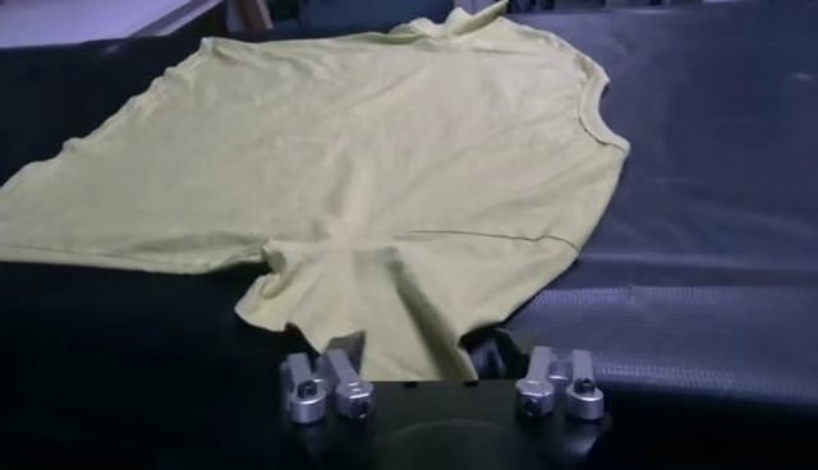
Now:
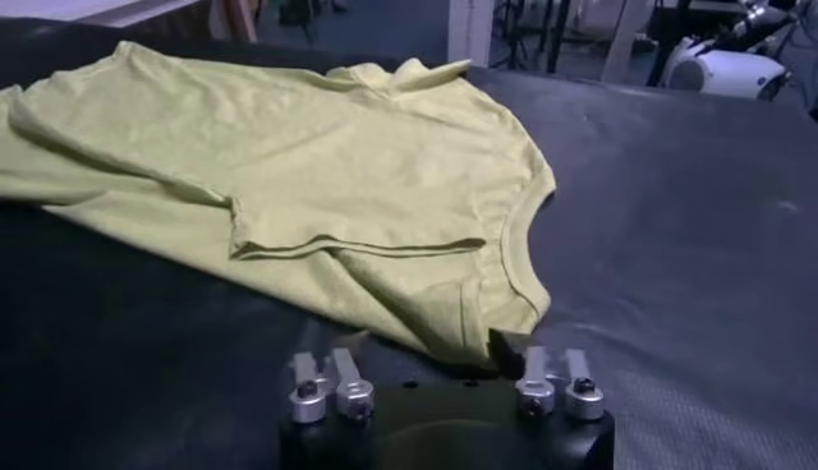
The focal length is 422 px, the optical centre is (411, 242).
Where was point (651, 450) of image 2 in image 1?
[719, 237]
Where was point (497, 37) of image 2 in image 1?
out of view
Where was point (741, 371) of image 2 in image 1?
[778, 184]
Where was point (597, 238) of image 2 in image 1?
[646, 119]
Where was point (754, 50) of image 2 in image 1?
out of view
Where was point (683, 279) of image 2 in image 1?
[722, 135]
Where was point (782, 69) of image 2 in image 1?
out of view
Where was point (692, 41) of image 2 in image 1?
out of view
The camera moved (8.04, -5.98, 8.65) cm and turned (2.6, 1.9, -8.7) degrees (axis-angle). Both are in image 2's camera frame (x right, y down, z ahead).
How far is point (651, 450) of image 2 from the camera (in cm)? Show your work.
Same point in image 1: (719, 237)
Lens distortion: small
Without the rotation = (719, 237) rotated by (-2.6, -1.9, 8.7) degrees = (695, 301)
Parallax in y = 301 - 450 = -149 px
Pixels from centre = 301 - 242 = 59 px
Depth = (focal length * move down - pixels from centre * move ahead) / parallax = (422 * (-5.98) - 59 * 8.65) / (-149) = (-2523.56 - 510.35) / (-149) = -3033.91 / (-149) = 20.4 cm
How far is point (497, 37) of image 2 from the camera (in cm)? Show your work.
Same point in image 1: out of view, so can't triangulate
Estimated depth ≈ 317.2 cm
